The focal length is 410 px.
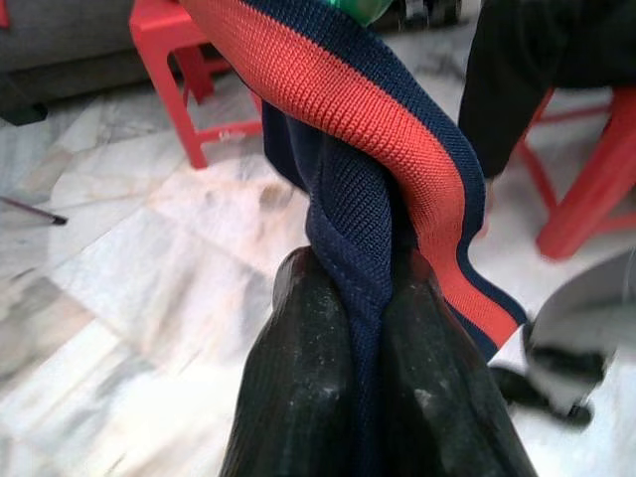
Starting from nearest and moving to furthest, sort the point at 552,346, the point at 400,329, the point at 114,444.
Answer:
the point at 400,329 → the point at 552,346 → the point at 114,444

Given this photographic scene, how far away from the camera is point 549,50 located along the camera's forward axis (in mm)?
591

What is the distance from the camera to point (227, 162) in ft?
3.89

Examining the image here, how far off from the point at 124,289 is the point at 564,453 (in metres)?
1.03

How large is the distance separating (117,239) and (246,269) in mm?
398

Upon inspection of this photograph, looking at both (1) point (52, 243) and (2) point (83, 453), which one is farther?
(1) point (52, 243)

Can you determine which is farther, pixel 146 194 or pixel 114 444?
pixel 146 194

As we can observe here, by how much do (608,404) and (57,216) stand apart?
4.641 ft

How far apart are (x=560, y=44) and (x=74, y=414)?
3.831ft

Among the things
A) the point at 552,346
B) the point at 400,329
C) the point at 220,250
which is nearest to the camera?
the point at 400,329

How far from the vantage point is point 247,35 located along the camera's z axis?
0.07 meters

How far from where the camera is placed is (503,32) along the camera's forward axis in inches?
24.12

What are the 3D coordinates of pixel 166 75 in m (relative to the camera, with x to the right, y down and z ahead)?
(-0.375, -0.391, 0.965)

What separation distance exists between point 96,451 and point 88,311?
1.089 feet

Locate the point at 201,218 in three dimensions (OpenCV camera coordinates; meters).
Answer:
(-0.329, -0.051, 1.098)

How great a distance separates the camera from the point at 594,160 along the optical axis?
0.77 metres

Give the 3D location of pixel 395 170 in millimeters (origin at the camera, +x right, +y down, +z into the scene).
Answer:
(13, -12, 73)

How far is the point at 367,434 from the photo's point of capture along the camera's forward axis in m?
0.06

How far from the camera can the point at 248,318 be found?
3.068ft

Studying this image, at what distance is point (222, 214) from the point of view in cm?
109.4

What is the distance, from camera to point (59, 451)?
0.86m

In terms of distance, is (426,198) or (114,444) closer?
(426,198)
